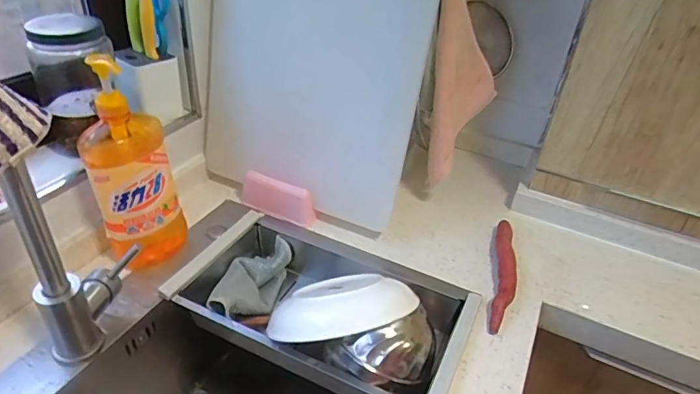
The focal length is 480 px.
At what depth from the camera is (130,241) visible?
639mm

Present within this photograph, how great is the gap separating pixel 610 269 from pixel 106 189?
0.73 m

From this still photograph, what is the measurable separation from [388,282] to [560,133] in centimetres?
39.1

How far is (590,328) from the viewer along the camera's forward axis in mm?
666

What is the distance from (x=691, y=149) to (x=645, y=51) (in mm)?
160

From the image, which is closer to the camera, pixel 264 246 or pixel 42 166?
pixel 42 166

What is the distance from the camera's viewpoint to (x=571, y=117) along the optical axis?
757 millimetres

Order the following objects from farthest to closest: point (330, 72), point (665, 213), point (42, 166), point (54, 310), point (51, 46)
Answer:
point (330, 72), point (665, 213), point (42, 166), point (51, 46), point (54, 310)

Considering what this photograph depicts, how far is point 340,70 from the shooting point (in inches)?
41.56

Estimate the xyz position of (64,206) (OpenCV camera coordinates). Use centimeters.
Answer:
(-38.0, 1.3, 63.8)

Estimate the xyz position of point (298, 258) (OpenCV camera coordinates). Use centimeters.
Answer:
(-8.2, 9.7, 76.0)

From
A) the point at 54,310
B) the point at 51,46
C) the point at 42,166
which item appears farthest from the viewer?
the point at 42,166

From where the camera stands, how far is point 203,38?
762 millimetres

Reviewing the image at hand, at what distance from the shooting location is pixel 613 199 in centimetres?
77.7

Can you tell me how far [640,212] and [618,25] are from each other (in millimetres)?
298

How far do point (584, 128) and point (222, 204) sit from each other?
602mm

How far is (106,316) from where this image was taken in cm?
59.2

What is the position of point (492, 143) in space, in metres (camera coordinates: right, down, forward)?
(0.305, -0.114, 1.027)

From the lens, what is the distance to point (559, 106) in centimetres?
75.7

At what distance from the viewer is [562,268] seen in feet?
2.41

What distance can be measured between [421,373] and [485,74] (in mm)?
534

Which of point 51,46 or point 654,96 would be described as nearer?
point 51,46

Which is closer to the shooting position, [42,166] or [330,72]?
[42,166]
